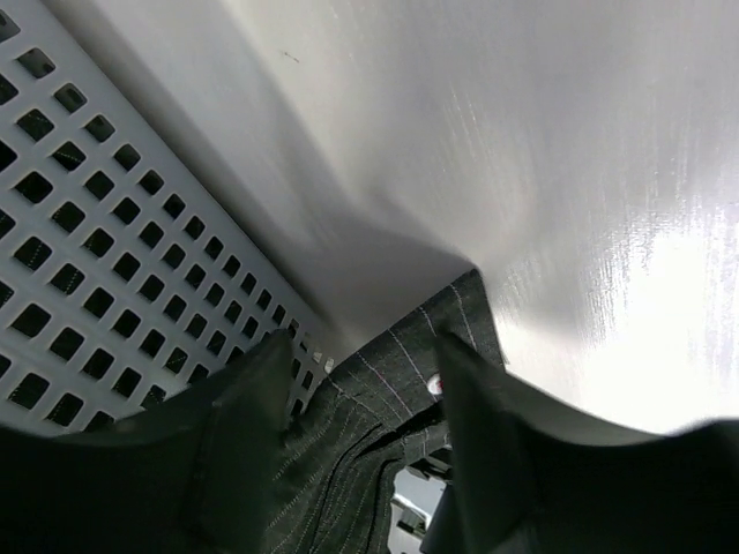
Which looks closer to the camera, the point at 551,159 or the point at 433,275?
the point at 551,159

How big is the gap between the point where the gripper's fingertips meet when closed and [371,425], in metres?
0.035

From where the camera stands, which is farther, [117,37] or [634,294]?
[117,37]

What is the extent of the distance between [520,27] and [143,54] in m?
0.110

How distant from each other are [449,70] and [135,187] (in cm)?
10.5

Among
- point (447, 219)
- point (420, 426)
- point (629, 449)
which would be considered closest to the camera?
point (629, 449)

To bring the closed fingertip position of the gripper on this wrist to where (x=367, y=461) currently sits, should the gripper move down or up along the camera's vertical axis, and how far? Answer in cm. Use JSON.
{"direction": "down", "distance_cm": 5.3}

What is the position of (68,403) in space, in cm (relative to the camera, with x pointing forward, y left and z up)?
(11.6, 7.9, -3.2)

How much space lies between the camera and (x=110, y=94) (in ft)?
0.452

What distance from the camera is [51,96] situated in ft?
0.402

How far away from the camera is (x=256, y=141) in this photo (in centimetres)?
13.8

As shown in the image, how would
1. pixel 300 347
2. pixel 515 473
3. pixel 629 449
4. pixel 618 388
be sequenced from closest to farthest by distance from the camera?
pixel 629 449, pixel 515 473, pixel 618 388, pixel 300 347

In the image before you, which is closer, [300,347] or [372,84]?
[372,84]

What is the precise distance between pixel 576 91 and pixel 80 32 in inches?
5.59

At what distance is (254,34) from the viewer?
104mm

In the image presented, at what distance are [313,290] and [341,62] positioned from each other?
125 millimetres

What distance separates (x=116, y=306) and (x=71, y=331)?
14 mm

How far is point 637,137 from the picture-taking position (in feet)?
0.257

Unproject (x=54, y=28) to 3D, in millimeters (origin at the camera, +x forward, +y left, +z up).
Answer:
(126, 90, 72)

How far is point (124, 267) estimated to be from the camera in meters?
0.134

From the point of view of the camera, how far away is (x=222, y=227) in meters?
0.170

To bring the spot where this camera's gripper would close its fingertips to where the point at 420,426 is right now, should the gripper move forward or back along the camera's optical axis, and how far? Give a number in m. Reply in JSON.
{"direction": "forward", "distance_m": 0.024}

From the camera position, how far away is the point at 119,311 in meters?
0.131

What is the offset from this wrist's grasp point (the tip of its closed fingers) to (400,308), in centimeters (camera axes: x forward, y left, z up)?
(3.1, -1.3, 0.8)

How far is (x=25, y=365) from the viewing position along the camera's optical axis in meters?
0.108

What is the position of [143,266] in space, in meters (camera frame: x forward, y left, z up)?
(0.140, 0.071, 0.005)

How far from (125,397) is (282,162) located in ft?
0.274
